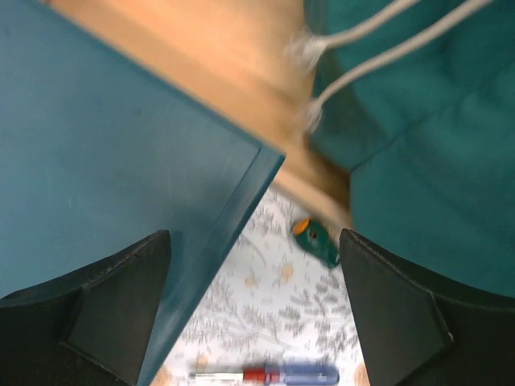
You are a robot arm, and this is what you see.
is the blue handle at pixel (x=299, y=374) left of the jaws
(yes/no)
no
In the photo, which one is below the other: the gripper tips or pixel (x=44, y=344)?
pixel (x=44, y=344)
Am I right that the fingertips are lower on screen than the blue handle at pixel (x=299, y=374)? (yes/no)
no
